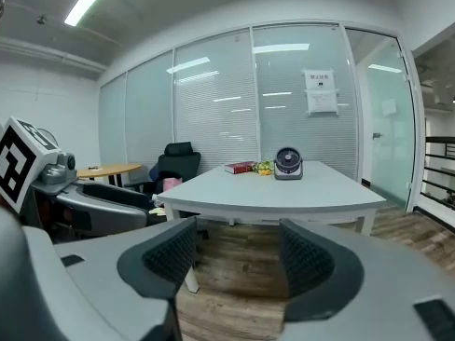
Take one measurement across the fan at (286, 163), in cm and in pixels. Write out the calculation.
Actual size ≈ 16.1 cm
Edge pixels: (274, 163), (302, 163)
Apparent size = 302 − 274 = 28 px
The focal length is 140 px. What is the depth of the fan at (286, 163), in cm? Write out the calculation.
Depth = focal length × actual size ÷ apparent size = 140 × 16.1 ÷ 28 = 80.5 cm
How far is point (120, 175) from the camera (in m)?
1.812
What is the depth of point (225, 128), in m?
1.593
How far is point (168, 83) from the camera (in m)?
1.756
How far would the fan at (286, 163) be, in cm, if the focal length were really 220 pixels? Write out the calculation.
Depth = focal length × actual size ÷ apparent size = 220 × 16.1 ÷ 28 = 126.5 cm
